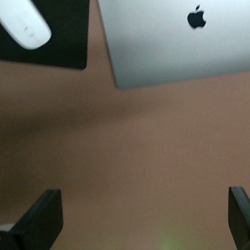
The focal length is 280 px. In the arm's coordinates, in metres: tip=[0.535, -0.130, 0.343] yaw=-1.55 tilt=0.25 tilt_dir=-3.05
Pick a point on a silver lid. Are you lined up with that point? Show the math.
Silver lid: at (192, 11)
Spot straight below the gripper: (154, 58)
Gap right in the picture ≈ 0.067 m
Gap up in the picture ≈ 0.076 m
Picture right, in the arm's axes = (cos(yaw), sin(yaw)) = (cos(-1.55), sin(-1.55)) = (0.021, -1.000)
Picture up, in the arm's axes = (-sin(yaw), cos(yaw)) = (1.000, 0.021)
Move = gap right × picture right + gap up × picture up = 0.067 × (0.021, -1.000) + 0.076 × (1.000, 0.021) = (0.077, -0.065) m
Target = tip + move = (0.535, -0.130) + (0.077, -0.065) = (0.612, -0.195) m
Length of the move = √(0.077² + (-0.065)²) = 0.101 m
Lined up (within 0.02 m)? 0.101 ≥ 0.02, so no
